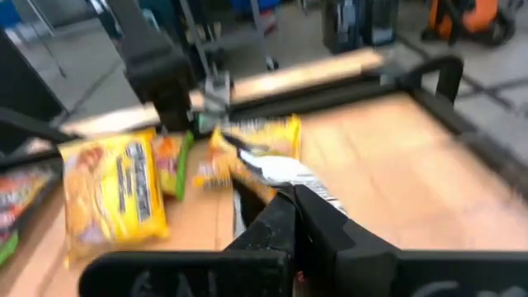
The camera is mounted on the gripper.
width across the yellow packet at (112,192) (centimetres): 10.7
